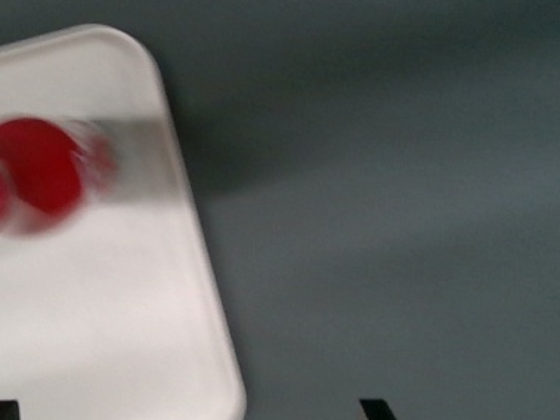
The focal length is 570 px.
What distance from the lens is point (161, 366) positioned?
35.6cm

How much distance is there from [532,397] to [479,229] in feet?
0.40

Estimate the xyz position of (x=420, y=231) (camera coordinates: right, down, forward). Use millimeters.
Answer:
(88, 14, 372)

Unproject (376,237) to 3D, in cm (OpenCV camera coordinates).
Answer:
(6.0, 1.7, 36.8)

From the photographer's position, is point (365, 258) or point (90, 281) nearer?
point (90, 281)

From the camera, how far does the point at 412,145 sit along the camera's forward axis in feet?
1.19

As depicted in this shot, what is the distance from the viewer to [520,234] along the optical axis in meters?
0.38

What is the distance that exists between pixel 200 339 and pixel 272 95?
0.520ft

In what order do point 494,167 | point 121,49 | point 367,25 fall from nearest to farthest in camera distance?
point 121,49 < point 367,25 < point 494,167

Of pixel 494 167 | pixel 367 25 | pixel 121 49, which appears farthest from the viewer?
pixel 494 167

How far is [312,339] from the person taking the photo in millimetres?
371

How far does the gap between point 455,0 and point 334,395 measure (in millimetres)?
259

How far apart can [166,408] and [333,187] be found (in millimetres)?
178

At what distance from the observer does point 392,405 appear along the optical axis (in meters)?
0.39

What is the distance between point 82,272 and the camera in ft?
1.12

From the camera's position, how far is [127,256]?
1.130 feet

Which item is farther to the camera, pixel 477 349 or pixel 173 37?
pixel 477 349

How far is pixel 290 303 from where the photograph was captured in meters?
0.37

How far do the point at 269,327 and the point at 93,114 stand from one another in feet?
0.56

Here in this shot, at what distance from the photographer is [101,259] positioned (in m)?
0.34

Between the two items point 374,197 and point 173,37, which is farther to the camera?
point 374,197

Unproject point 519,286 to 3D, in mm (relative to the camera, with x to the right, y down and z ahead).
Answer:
(154, 50, 387)

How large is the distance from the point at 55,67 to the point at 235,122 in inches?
4.39
